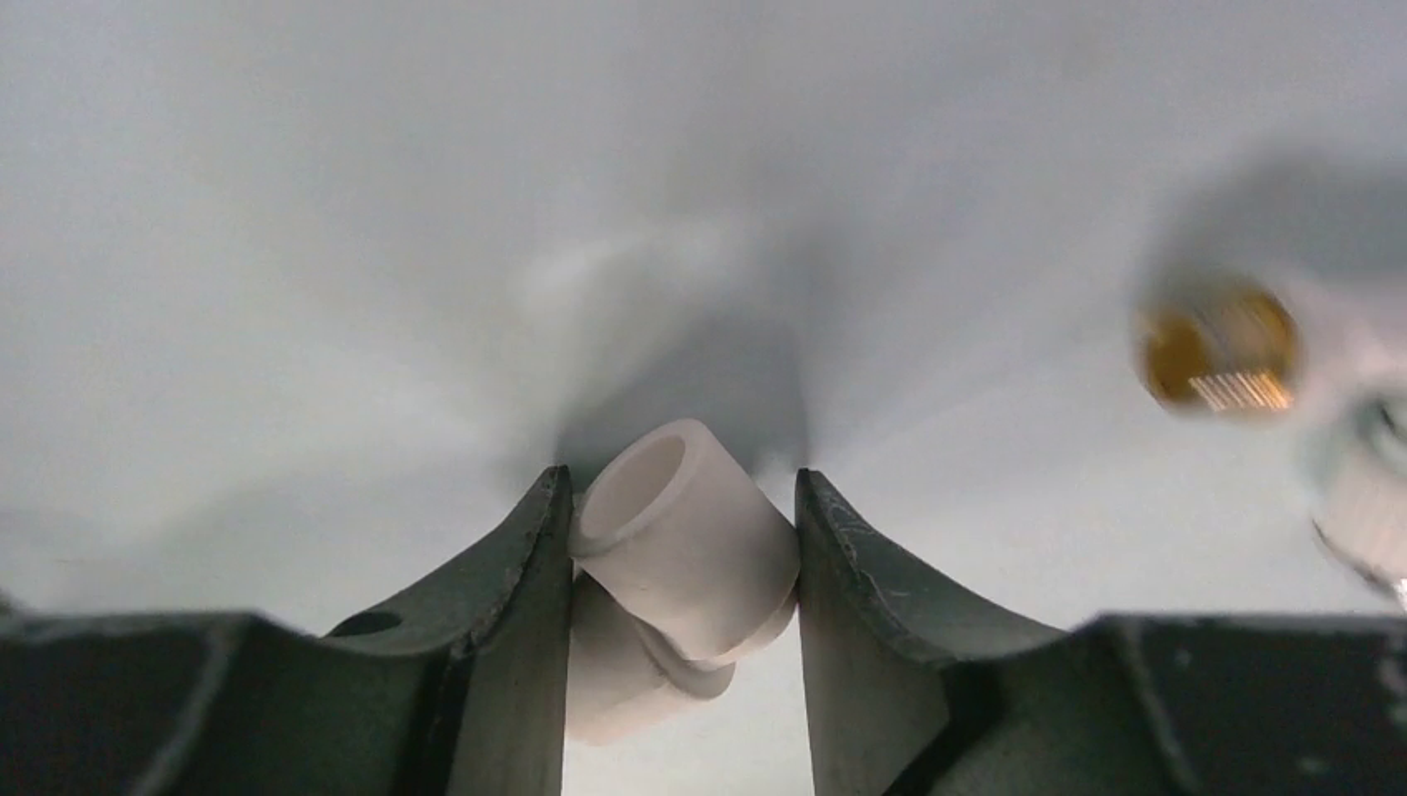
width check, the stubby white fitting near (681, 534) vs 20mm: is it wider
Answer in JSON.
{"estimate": true}

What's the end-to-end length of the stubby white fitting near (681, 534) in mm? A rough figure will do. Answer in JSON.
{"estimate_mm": 45}

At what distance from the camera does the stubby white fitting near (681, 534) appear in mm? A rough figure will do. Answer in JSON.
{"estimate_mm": 119}

